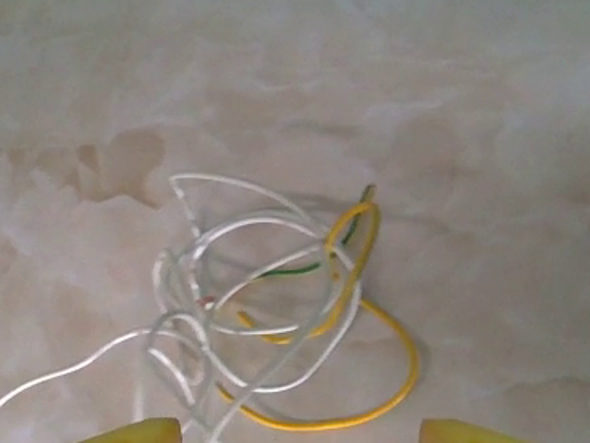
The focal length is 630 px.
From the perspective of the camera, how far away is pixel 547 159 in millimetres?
155

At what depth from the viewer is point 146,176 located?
0.21 meters

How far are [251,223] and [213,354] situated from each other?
0.131 ft

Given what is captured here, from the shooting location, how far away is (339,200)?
17.7 cm

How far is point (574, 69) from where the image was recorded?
15.6 centimetres

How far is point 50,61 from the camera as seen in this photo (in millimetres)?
244

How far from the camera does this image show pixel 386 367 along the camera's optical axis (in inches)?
6.34

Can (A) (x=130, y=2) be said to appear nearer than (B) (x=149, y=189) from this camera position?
No

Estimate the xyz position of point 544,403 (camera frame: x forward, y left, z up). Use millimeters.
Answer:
(143, -57, -42)

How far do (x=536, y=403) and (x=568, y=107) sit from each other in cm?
7.2

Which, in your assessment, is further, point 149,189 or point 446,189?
point 149,189

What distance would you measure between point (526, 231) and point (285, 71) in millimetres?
87

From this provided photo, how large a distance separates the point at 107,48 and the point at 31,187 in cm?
5.9

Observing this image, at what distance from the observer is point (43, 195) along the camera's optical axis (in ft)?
0.75

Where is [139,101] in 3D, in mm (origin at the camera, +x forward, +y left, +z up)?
(218, 54, 42)

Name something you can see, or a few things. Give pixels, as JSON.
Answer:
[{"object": "cables", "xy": [267, 320]}]

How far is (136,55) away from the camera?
0.22m

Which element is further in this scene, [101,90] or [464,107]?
[101,90]
